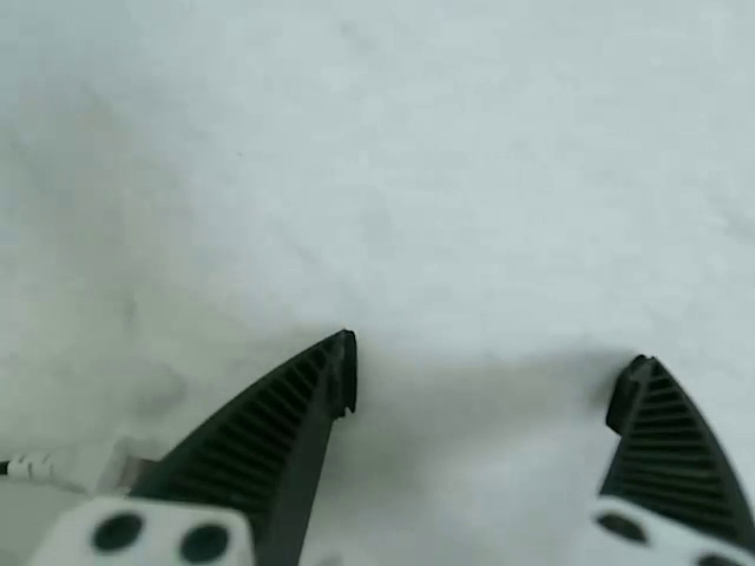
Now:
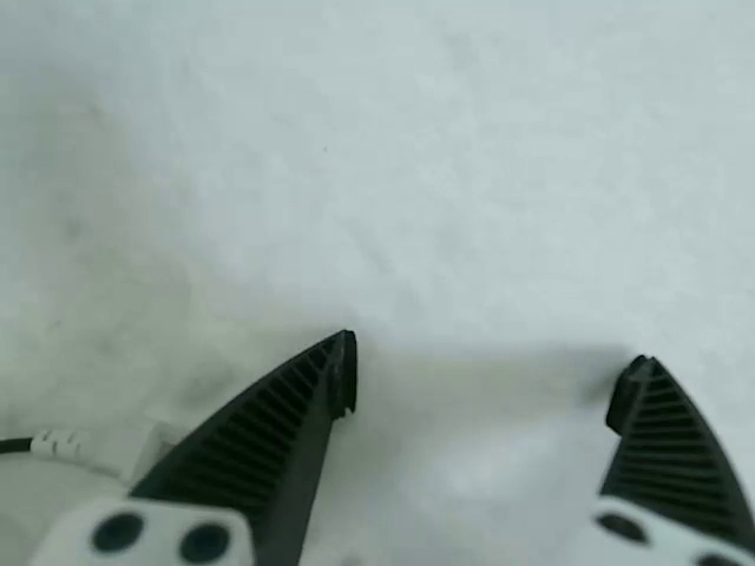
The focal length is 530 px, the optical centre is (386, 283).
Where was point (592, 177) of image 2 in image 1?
[512, 146]
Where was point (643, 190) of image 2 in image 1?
[565, 152]
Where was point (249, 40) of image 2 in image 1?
[154, 55]
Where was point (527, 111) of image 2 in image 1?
[437, 88]
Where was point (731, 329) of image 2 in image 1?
[677, 282]
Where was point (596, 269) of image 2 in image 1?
[529, 238]
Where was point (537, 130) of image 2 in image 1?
[449, 105]
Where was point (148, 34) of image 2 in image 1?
[58, 64]
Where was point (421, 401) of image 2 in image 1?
[377, 391]
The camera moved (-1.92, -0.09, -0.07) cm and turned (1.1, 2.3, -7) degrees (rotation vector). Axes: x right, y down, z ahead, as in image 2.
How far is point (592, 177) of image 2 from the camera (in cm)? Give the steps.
In image 1: (512, 146)
Lens distortion: small
Without the rotation = (512, 146) rotated by (-1.1, -2.3, 7) degrees = (504, 173)
Disparity in x = 504 - 592 = -88 px
Pixels from centre = 504 - 386 = 118 px
Depth = (focal length * move right - pixels from centre * move ahead) / disparity = (530 * (-1.92) - 118 * (-0.07)) / (-88) = (-1017.6 - (-8.26)) / (-88) = -1009.34 / (-88) = 11.5 cm
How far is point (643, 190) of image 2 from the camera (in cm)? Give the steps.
In image 1: (565, 152)
Lens distortion: small
Without the rotation = (565, 152) rotated by (-1.1, -2.3, 7) degrees = (555, 185)
Disparity in x = 555 - 643 = -88 px
Pixels from centre = 555 - 386 = 169 px
Depth = (focal length * move right - pixels from centre * move ahead) / disparity = (530 * (-1.92) - 169 * (-0.07)) / (-88) = (-1017.6 - (-11.83)) / (-88) = -1005.77 / (-88) = 11.4 cm
